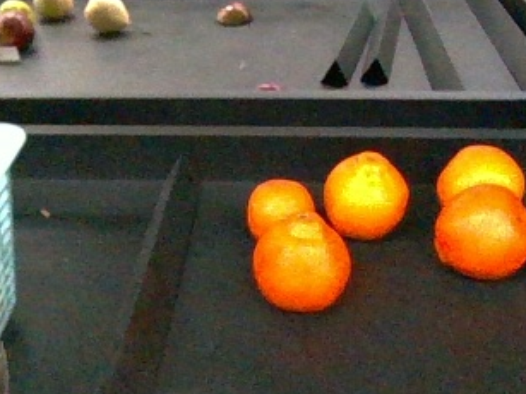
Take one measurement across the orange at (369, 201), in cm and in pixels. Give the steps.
True size ≈ 10.1 cm
Edges: (334, 167), (395, 227)
Size in pixels = √((395 − 334)² + (227 − 167)²) = 86 px
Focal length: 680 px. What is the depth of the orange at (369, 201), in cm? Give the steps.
Depth = focal length × true size / size in pixels = 680 × 10.1 / 86 = 79.9 cm
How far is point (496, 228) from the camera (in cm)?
69.7
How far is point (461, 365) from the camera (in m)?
0.633
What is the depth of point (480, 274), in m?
0.715
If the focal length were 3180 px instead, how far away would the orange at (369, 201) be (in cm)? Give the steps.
Depth = focal length × true size / size in pixels = 3180 × 10.1 / 86 = 373.5 cm
